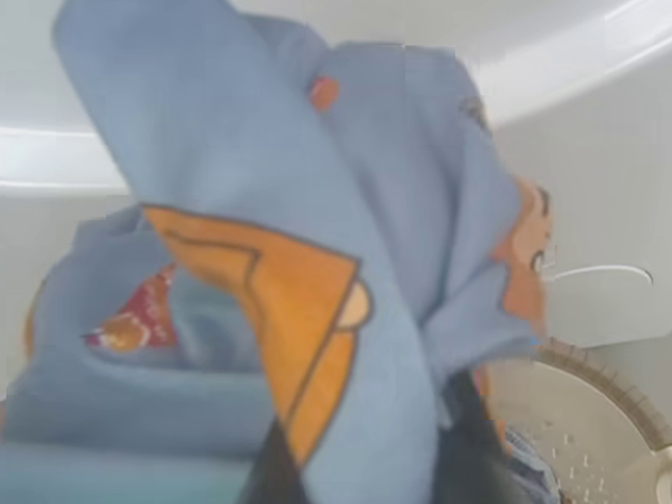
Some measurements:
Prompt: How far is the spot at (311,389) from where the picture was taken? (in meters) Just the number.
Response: 0.076

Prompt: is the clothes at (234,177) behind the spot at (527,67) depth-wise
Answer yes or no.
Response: no

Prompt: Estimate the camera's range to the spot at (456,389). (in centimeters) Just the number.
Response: 8.6

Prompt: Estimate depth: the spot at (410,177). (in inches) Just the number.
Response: 3.6

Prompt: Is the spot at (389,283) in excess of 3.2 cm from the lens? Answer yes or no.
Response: yes

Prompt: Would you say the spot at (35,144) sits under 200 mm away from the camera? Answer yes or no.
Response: no

